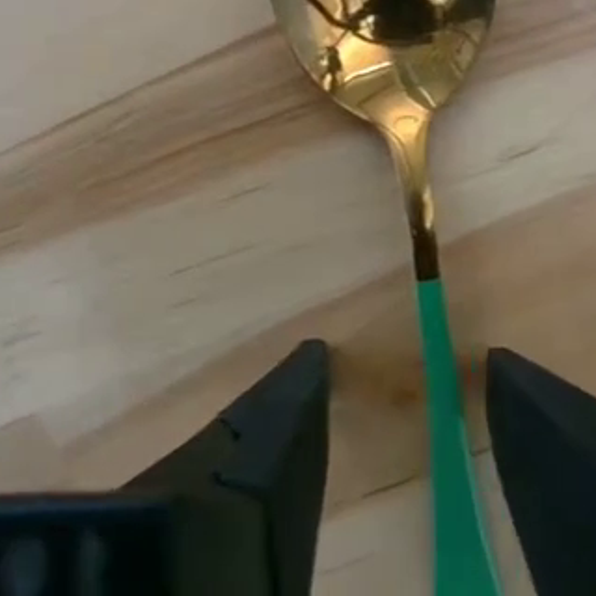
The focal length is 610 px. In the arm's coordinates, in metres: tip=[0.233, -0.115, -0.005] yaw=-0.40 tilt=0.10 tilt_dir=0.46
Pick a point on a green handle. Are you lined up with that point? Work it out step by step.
Green handle: pixel (438, 390)
Where the gripper would land: (413, 372)
Offset right in the image ≈ 0.004 m
Offset up in the image ≈ -0.001 m
Image right, in the arm's axes = (cos(yaw), sin(yaw)) = (cos(-0.40), sin(-0.40)) = (0.921, -0.389)
Image up, in the arm's axes = (-sin(yaw), cos(yaw)) = (0.389, 0.921)
Move = offset right × image right + offset up × image up = 0.004 × (0.921, -0.389) + (-0.001) × (0.389, 0.921) = (0.003, -0.002) m
Goal = tip + move = (0.233, -0.115) + (0.003, -0.002) = (0.236, -0.117) m
Length of the move = √(0.003² + (-0.002)²) = 0.004 m
Lined up (within 0.02 m)? 0.004 < 0.02, so yes
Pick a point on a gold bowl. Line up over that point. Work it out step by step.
Gold bowl: pixel (390, 0)
Where the gripper would land: (413, 372)
Offset right in the image ≈ -0.005 m
Offset up in the image ≈ 0.061 m
Image right, in the arm's axes = (cos(yaw), sin(yaw)) = (cos(-0.40), sin(-0.40)) = (0.921, -0.389)
Image up, in the arm's axes = (-sin(yaw), cos(yaw)) = (0.389, 0.921)
Move = offset right × image right + offset up × image up = -0.005 × (0.921, -0.389) + 0.061 × (0.389, 0.921) = (0.019, 0.058) m
Goal = tip + move = (0.233, -0.115) + (0.019, 0.058) = (0.252, -0.057) m
Length of the move = √(0.019² + 0.058²) = 0.061 m
Lined up before moving (within 0.02 m)? 0.061 ≥ 0.02, so no
